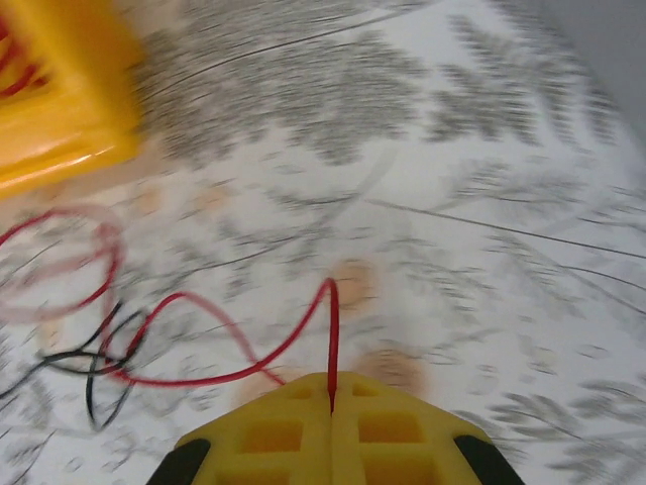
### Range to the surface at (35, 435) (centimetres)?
Roughly 16.1 cm

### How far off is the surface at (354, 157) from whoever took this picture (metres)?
Roughly 0.156 m

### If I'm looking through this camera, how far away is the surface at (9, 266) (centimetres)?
Roughly 17.2 cm

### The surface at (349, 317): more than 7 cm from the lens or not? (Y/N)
Y

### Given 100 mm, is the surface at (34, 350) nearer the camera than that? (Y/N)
N

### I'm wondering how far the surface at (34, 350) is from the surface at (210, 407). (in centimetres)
Roughly 8.2 cm

